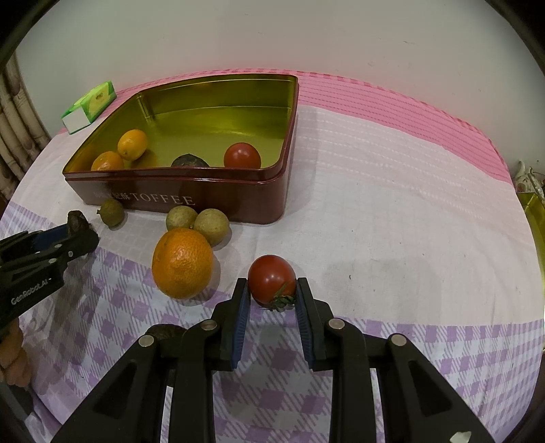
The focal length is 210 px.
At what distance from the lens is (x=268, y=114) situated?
0.753ft

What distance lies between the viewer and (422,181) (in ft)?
0.571

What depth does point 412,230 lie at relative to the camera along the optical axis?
0.146m

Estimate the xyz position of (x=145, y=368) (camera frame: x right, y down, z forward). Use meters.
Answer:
(-0.041, 0.045, 0.049)

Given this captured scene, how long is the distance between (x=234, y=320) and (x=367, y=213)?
0.128 metres

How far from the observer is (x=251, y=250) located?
0.141 m

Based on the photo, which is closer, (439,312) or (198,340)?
(198,340)

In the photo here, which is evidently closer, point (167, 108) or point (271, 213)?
point (271, 213)

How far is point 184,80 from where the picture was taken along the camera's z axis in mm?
206

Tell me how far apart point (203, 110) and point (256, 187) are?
20.6 cm

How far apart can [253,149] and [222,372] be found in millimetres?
156

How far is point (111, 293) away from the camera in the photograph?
4.86 inches

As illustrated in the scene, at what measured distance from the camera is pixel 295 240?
144mm

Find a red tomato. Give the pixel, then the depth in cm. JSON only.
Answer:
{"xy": [271, 277], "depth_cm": 10.7}

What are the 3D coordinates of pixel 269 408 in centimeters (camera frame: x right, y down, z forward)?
(0.0, 10.2, 8.9)

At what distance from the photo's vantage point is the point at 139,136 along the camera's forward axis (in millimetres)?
182

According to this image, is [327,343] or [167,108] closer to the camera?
[327,343]

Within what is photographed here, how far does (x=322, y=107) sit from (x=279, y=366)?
0.290 m
